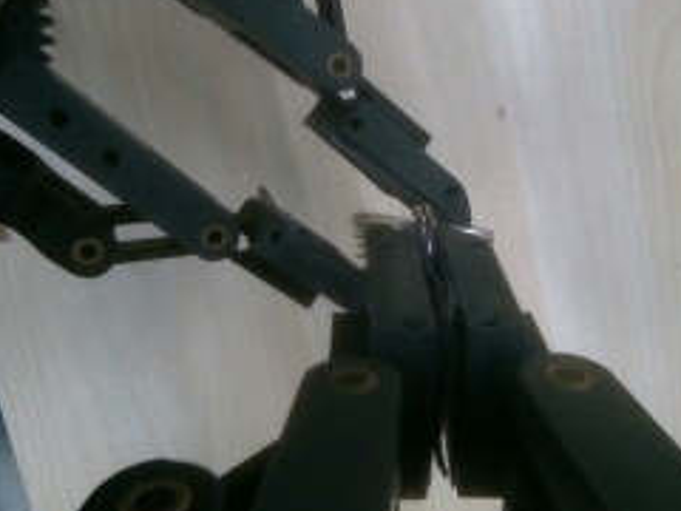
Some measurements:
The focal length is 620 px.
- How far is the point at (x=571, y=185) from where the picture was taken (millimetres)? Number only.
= 200
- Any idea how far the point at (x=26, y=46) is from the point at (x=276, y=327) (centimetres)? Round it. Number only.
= 13
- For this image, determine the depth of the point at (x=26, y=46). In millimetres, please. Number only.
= 102
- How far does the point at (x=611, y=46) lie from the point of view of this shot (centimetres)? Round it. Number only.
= 19
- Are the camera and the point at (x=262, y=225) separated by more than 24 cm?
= no
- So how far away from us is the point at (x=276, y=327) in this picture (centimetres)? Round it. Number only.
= 21
